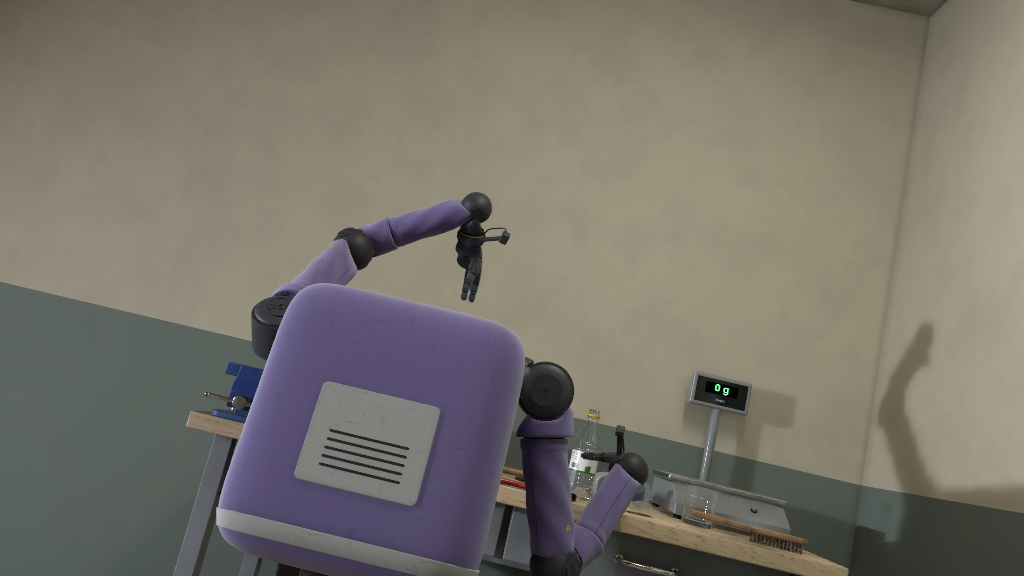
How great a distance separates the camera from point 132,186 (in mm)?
2470

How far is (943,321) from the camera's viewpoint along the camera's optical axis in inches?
81.35

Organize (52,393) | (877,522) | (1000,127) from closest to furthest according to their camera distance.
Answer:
(1000,127) < (877,522) < (52,393)

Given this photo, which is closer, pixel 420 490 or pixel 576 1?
pixel 420 490

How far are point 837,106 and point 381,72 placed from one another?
5.037 ft

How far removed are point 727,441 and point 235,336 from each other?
1.572 m

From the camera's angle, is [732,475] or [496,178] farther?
[496,178]

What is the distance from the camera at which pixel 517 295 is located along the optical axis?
94.98 inches

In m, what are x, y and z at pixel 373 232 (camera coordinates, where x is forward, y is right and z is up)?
(1.658, -0.304, 0.122)

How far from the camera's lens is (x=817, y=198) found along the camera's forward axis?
247.5cm

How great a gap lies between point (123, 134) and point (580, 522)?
6.607 ft

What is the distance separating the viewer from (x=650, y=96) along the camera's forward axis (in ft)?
8.318

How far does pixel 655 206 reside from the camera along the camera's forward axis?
2467 mm

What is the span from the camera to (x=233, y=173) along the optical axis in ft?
8.136

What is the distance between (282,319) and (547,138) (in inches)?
57.27

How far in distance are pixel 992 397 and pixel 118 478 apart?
7.914 ft

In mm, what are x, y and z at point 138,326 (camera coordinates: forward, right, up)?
(2388, -1181, -122)

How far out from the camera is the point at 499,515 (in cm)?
171.7

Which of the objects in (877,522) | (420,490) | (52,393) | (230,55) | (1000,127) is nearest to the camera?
(420,490)

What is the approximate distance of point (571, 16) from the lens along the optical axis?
8.484 feet

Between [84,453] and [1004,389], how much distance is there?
2529mm

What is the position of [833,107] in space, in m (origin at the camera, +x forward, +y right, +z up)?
(2.532, 1.077, 0.605)

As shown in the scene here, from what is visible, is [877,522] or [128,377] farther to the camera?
[128,377]
